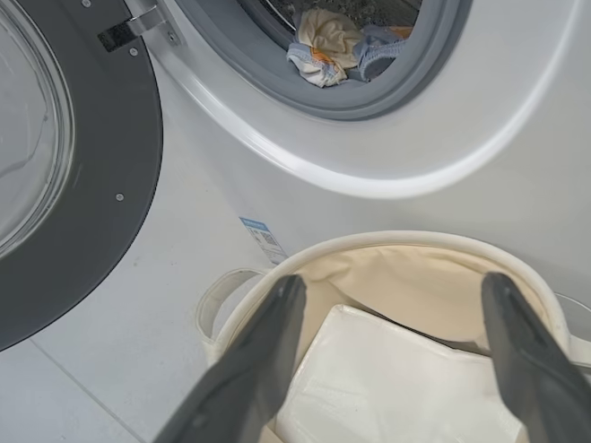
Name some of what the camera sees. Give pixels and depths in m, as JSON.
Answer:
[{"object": "white sheet", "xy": [397, 412], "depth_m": 0.428}, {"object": "basket", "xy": [397, 247], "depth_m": 0.437}, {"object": "clothes", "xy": [328, 49], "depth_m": 0.477}]

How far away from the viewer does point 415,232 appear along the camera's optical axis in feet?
1.39

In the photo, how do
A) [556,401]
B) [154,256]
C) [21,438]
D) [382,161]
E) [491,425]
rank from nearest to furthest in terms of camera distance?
[556,401], [491,425], [382,161], [21,438], [154,256]

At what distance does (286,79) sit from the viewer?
462mm

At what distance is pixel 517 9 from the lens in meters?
0.25

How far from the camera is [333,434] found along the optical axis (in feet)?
1.41

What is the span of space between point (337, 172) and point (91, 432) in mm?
552

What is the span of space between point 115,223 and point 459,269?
37.7cm

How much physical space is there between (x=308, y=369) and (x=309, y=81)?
0.30 meters

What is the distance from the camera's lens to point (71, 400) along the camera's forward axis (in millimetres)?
811

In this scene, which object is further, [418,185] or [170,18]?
[170,18]

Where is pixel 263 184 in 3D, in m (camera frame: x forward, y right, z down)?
(0.601, -0.040, -0.048)

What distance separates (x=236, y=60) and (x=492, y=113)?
0.28m

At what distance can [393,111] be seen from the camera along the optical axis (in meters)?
0.39

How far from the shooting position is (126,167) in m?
0.53

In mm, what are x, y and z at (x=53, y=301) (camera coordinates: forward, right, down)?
(529, -251, 85)

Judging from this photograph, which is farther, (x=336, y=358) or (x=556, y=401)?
(x=336, y=358)

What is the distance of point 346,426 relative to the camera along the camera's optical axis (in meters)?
0.43
